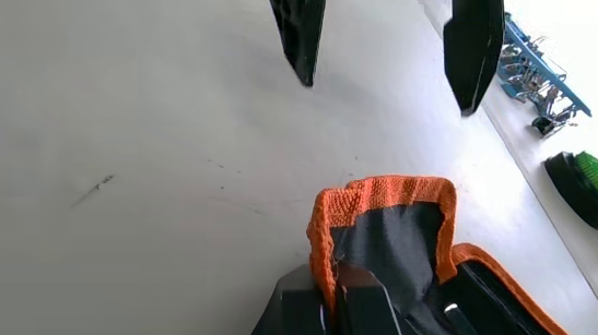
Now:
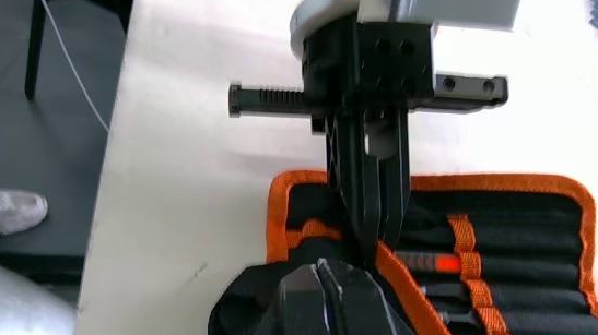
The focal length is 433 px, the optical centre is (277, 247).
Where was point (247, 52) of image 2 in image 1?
out of view
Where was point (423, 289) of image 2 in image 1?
hidden
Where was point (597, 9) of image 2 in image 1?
hidden
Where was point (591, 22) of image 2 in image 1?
hidden
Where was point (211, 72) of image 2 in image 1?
out of view
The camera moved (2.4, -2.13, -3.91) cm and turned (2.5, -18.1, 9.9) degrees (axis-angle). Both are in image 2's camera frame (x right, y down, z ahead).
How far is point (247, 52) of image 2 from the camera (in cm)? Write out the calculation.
Match in image 1: out of view, so can't triangulate
Depth: about 28.1 cm
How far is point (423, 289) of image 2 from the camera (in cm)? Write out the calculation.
Match in image 1: hidden, so can't triangulate
Depth: about 18.5 cm
